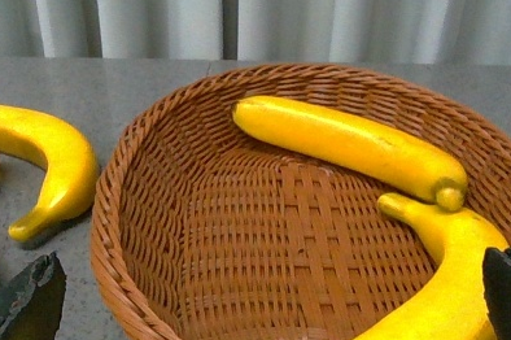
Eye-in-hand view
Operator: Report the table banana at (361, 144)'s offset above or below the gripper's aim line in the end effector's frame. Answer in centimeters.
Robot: down 11.6 centimeters
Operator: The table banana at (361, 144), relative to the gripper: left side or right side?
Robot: right
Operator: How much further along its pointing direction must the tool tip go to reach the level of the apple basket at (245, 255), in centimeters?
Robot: 17.2 centimeters
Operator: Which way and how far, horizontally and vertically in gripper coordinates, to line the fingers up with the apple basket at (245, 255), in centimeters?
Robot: right 1.0 centimeters and down 14.9 centimeters
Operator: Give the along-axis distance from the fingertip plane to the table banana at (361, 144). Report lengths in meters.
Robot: 0.255 meters
